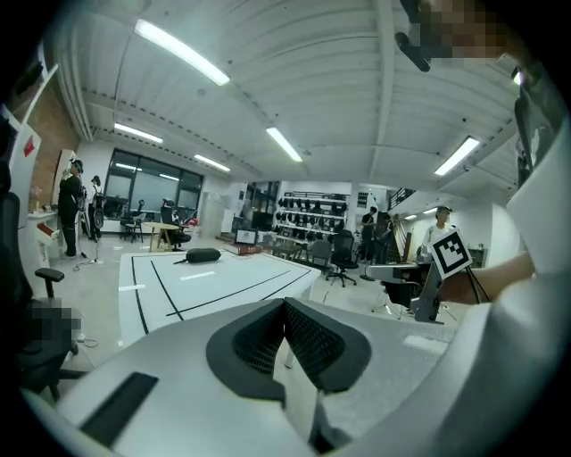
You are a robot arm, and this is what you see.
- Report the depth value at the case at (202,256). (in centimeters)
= 54.4
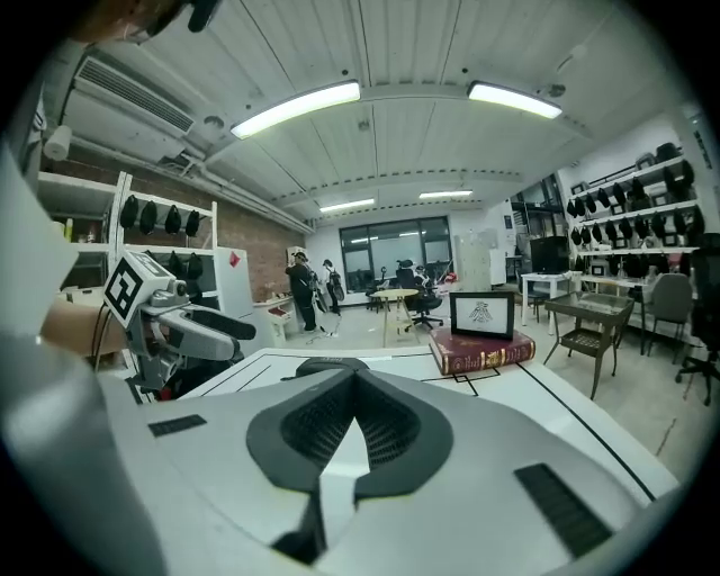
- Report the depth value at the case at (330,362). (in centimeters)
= 33.2
